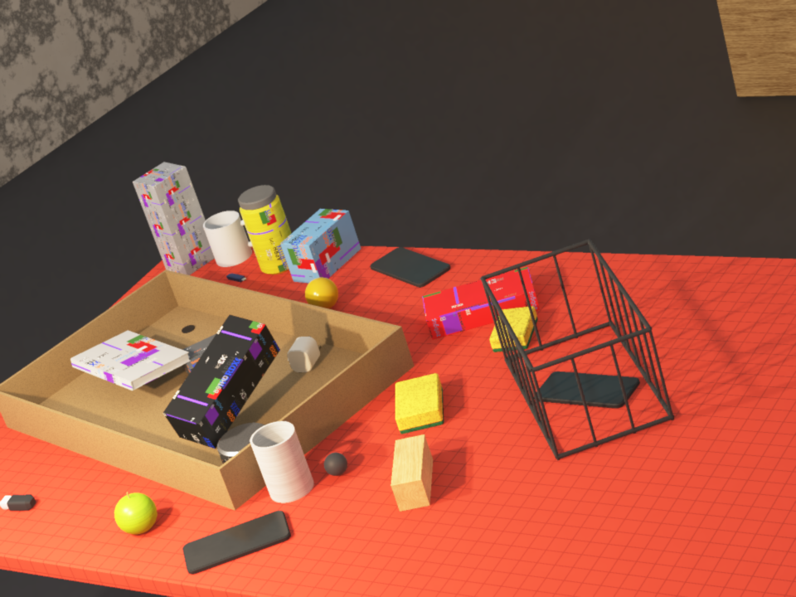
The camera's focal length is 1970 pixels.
From the camera's viewpoint, the farther of the phone at (235, 542) and the jar at (265, 227) is the jar.
The distance from the camera to the box at (221, 381) comes out to 9.9 feet.
Out of point (273, 376) and the block at (412, 473), the one further from the camera is point (273, 376).
In camera coordinates, point (1, 376) has a depth of 16.0 feet.
Point (155, 566) is at a depth of 9.3 feet.
Between point (218, 241) and point (421, 485), the more distant from the lens is point (218, 241).
Point (395, 309) sits 10.8 feet from the camera.
The vector from the jar at (265, 227) to the phone at (235, 542) has a length of 2.7 feet.
